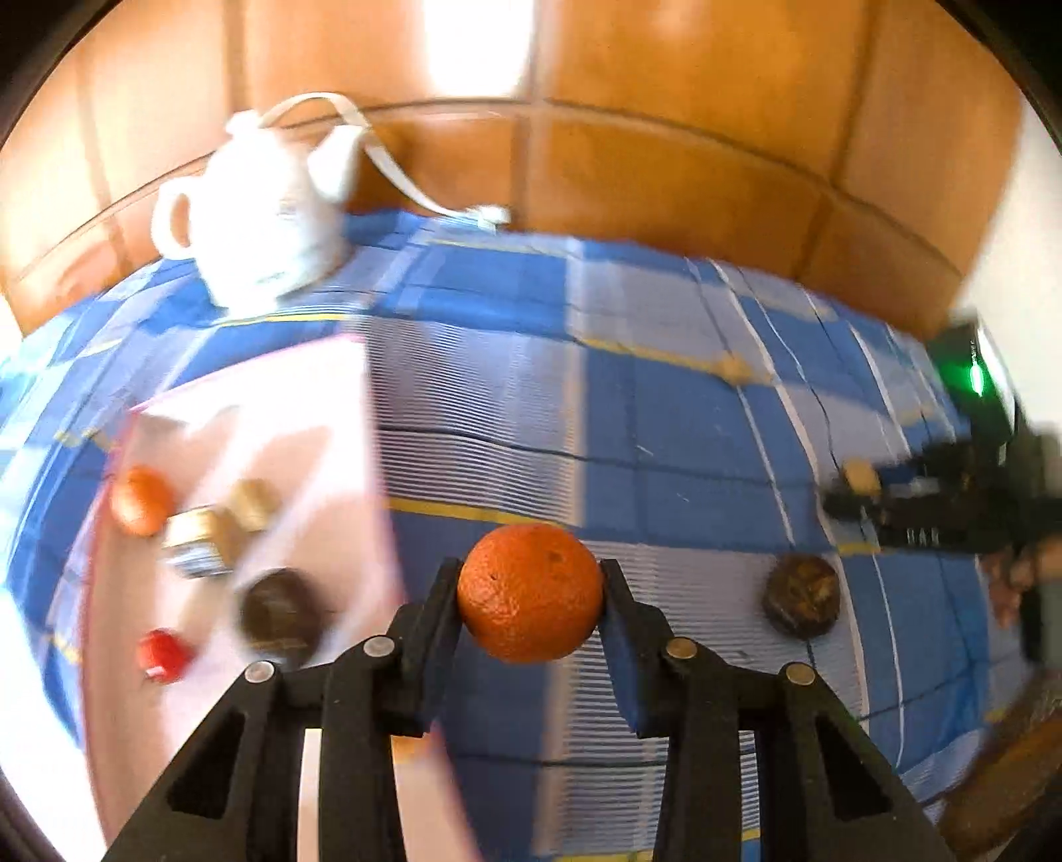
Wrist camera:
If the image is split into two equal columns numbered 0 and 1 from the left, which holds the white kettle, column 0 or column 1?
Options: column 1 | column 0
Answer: column 0
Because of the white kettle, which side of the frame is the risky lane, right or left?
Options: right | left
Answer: left
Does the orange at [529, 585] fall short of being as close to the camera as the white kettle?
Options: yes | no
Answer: no
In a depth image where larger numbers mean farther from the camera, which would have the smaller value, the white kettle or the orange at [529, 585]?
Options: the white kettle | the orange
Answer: the orange
